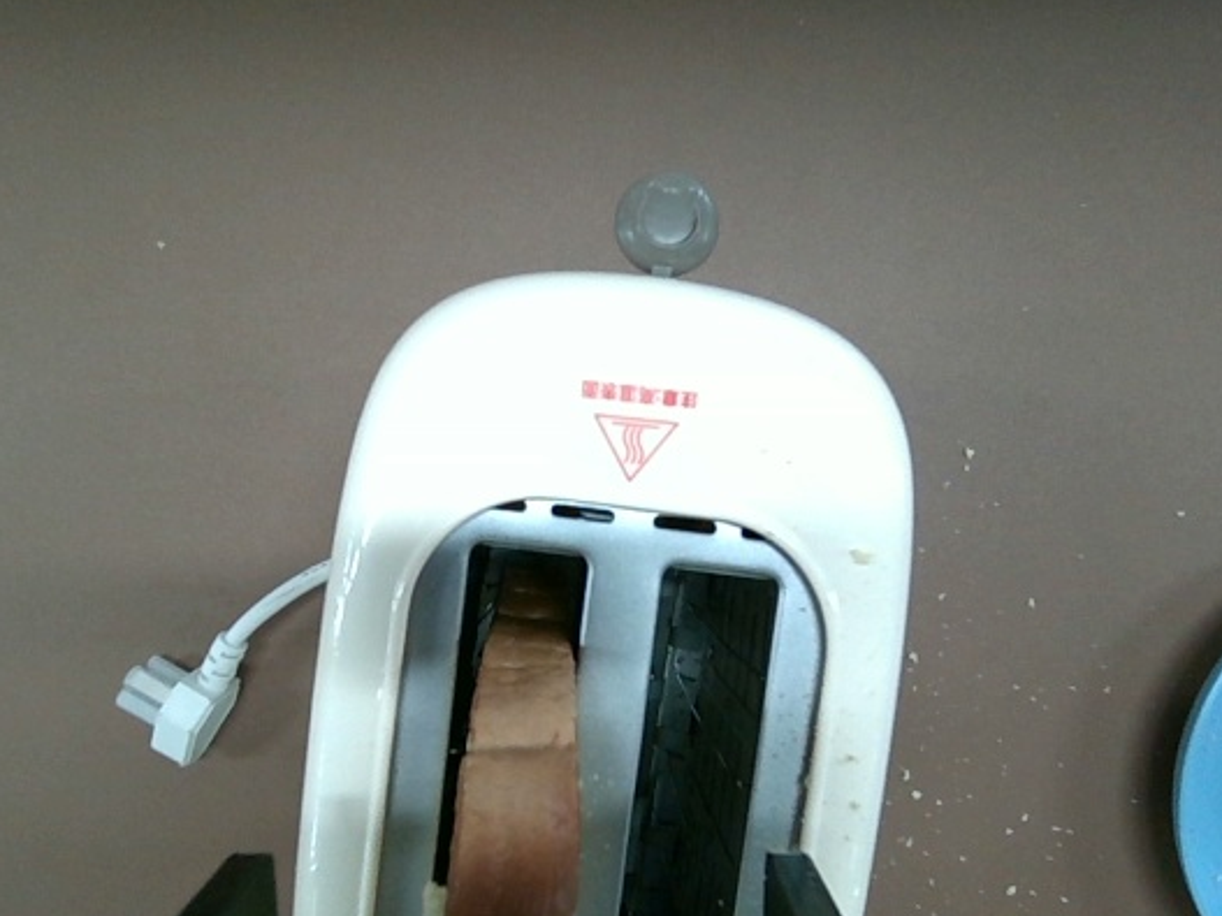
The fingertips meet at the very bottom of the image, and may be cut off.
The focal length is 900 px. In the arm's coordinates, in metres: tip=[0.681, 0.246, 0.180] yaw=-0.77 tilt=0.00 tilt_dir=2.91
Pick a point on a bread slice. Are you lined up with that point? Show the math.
Bread slice: at (515, 866)
Where the gripper would land: (521, 878)
Offset right in the image ≈ 0.002 m
Offset up in the image ≈ 0.020 m
Image right, in the arm's axes = (cos(yaw), sin(yaw)) = (cos(-0.77), sin(-0.77)) = (0.718, -0.696)
Image up, in the arm's axes = (-sin(yaw), cos(yaw)) = (0.696, 0.718)
Move = offset right · image right + offset up · image up = 0.002 · (0.718, -0.696) + 0.020 · (0.696, 0.718) = (0.015, 0.013) m
New position = tip + move = (0.681, 0.246) + (0.015, 0.013) = (0.696, 0.259) m
Distance to move = √(0.015² + 0.013²) = 0.01985 m
Lined up (within 0.02 m)? 0.01985 < 0.02, so yes
